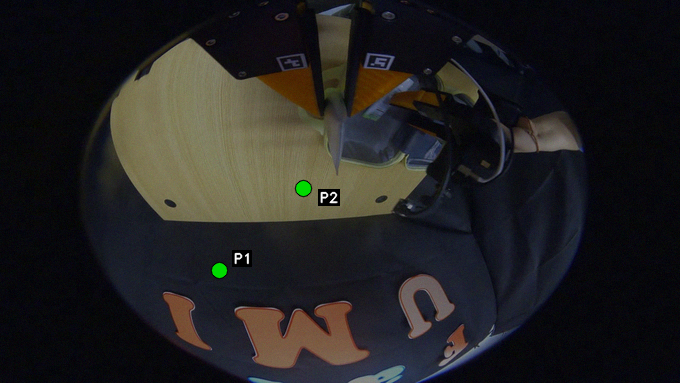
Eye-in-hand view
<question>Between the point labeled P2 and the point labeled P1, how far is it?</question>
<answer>I get 45.2cm.</answer>
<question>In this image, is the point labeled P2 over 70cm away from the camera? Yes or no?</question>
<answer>no</answer>
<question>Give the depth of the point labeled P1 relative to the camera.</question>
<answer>The point labeled P1 sits about 40.4cm away.</answer>
